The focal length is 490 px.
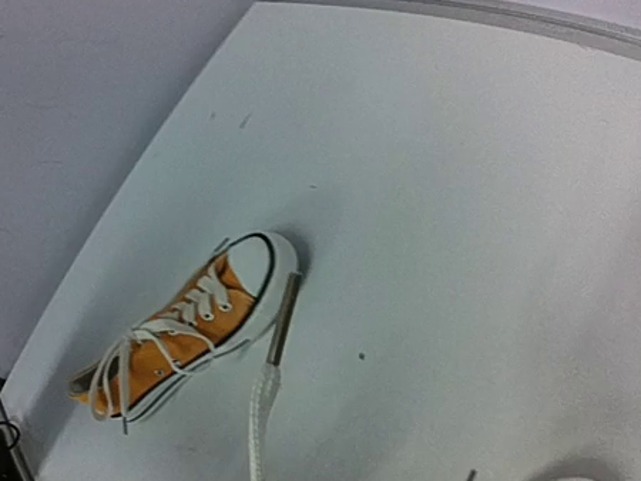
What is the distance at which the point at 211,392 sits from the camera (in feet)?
1.368

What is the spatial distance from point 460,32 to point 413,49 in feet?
0.170

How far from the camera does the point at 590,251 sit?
0.313 m

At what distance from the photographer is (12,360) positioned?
0.623 meters

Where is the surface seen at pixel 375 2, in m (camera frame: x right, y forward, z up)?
(0.072, 0.550, 0.289)

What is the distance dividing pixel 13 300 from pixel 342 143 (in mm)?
504

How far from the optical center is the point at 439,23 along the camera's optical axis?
0.469 metres

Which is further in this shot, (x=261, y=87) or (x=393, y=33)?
(x=261, y=87)

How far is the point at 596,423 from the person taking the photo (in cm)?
26.5

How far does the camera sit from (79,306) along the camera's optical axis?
571 mm

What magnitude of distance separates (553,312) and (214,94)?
0.483 meters

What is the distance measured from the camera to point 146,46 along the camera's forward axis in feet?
1.974

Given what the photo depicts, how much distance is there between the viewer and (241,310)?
39.0 centimetres

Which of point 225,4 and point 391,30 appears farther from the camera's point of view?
point 225,4

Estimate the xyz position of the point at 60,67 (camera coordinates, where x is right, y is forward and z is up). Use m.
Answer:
(-0.320, 0.529, 0.222)

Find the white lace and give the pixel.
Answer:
(259, 413)

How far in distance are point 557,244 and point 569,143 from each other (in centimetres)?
8.6

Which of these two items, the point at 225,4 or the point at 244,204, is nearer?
the point at 244,204
